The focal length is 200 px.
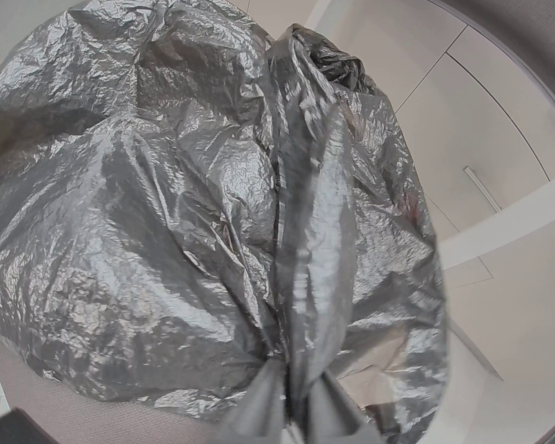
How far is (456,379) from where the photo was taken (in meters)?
0.499

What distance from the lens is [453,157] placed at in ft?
1.011

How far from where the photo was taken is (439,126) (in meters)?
0.295

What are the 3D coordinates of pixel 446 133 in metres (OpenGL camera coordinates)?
(0.304, 0.177, -0.292)

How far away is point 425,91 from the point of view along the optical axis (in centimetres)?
27.1

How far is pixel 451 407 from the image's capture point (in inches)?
17.19

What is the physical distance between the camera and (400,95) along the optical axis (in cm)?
30.3

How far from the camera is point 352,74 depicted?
0.183m

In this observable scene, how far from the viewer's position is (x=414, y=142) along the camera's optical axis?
346 millimetres

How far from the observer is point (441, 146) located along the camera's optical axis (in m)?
0.313

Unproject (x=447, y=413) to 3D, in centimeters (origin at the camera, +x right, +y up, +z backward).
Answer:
(69.1, -74.9, -42.2)
